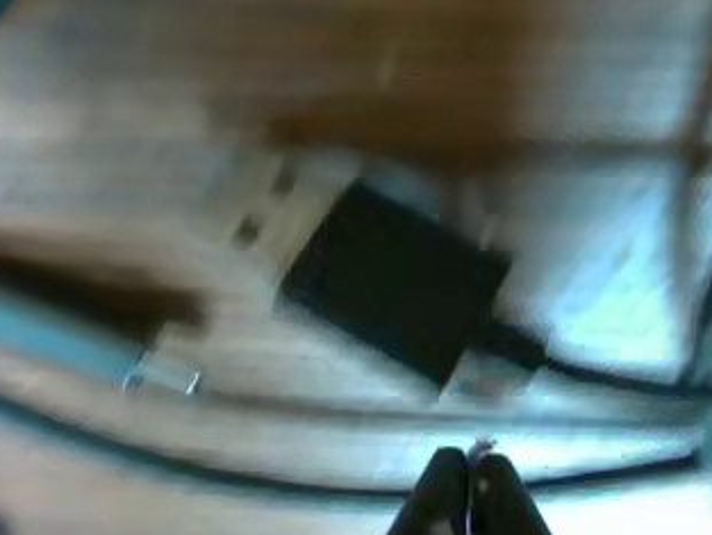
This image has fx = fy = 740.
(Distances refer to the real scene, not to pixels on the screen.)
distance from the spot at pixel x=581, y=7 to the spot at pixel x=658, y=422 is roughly 6.1 centimetres
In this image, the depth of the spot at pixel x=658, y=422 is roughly 9.7 centimetres.
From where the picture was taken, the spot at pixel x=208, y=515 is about 13.5 centimetres away.
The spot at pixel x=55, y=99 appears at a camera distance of 8.1 centimetres.
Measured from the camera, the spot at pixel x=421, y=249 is 8.1 centimetres away.
